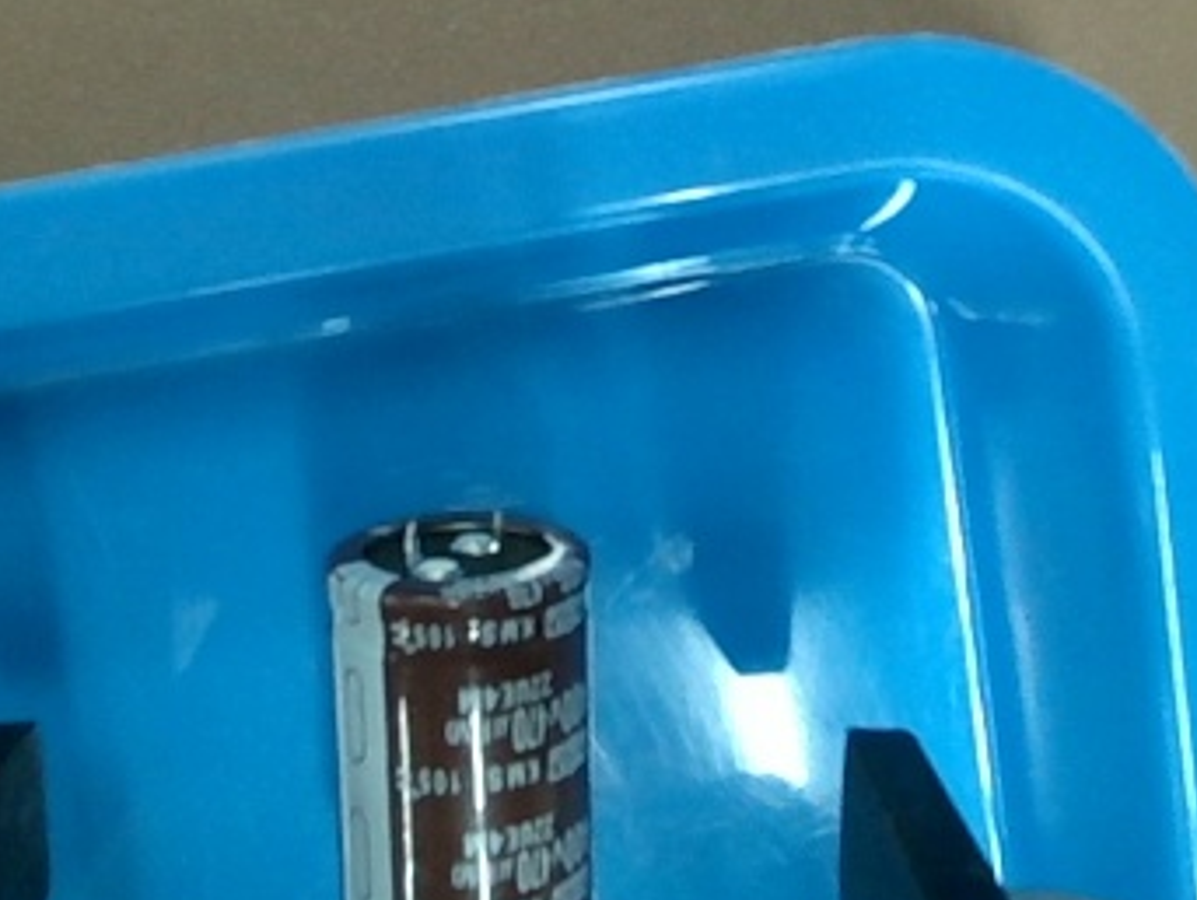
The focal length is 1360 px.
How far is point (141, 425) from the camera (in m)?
0.168
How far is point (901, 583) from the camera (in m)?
0.173
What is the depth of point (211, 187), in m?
0.136
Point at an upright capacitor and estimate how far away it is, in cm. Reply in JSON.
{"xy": [460, 751], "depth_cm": 14.4}
